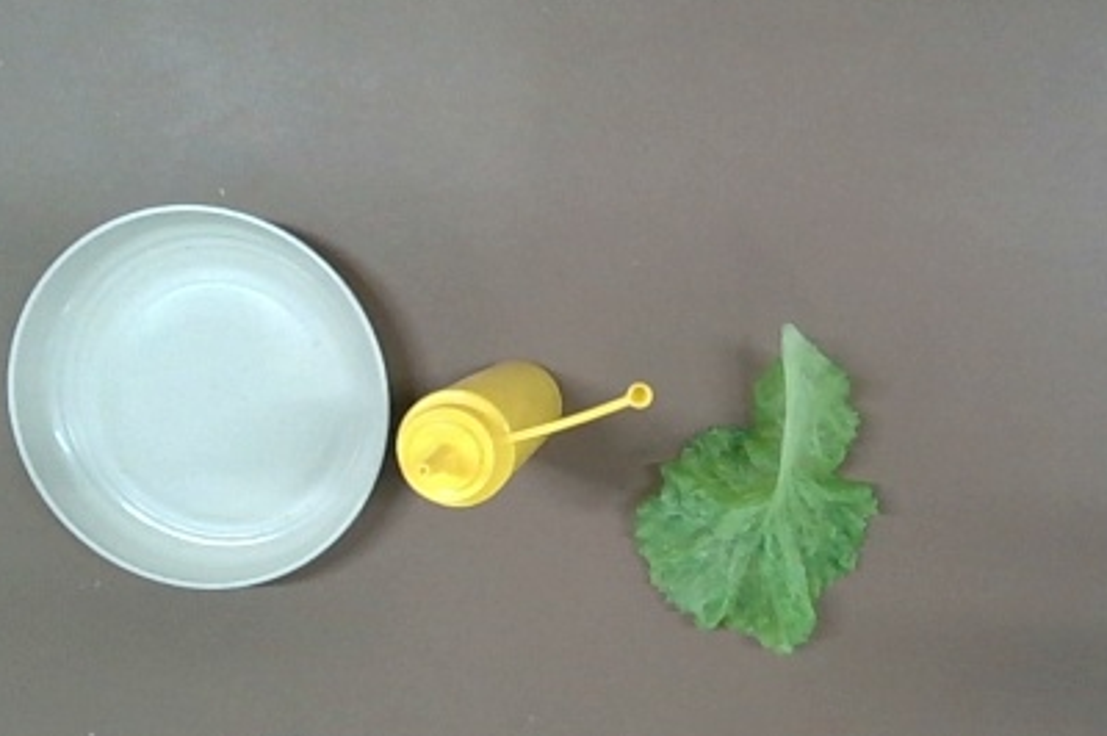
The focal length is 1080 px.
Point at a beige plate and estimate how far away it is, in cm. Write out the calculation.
Location: (200, 399)
Edge pixels: (60, 258), (340, 537)
Size in the image = √((340 - 60)² + (537 - 258)²) = 395 px
Real size ≈ 20.2 cm
Depth = focal length · real size / size in the image = 1080 · 20.2 / 395 = 55.2 cm
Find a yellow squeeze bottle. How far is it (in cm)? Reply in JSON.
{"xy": [480, 435], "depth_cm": 41.5}
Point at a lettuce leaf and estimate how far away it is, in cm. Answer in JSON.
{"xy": [765, 504], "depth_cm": 54.2}
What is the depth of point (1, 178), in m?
0.561
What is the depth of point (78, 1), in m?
0.548
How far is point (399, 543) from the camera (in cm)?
57.8
